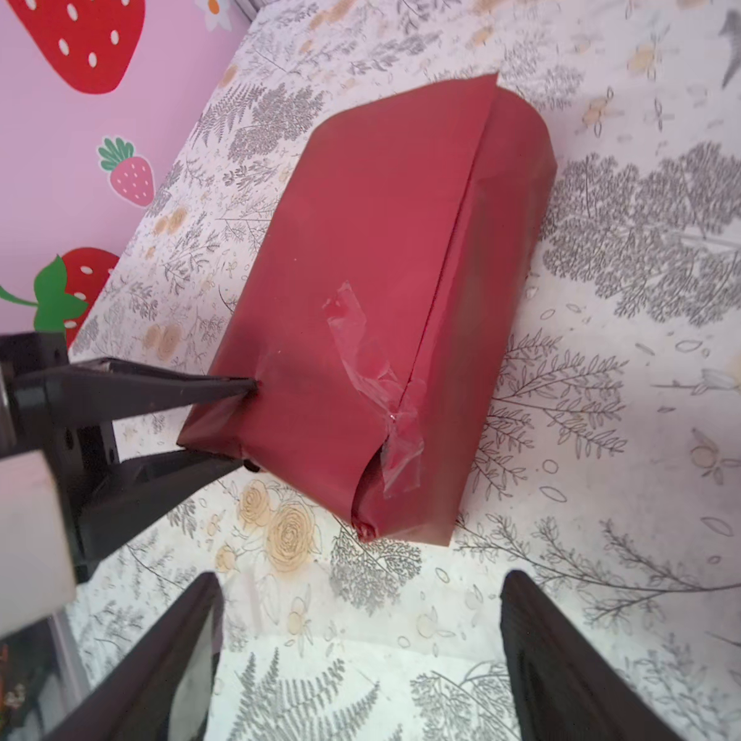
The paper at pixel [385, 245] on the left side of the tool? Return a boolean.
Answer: False
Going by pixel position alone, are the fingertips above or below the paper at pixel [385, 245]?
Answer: Below
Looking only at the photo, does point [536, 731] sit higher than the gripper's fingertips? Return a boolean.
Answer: False
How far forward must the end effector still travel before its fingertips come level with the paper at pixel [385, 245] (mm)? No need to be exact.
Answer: 125 millimetres
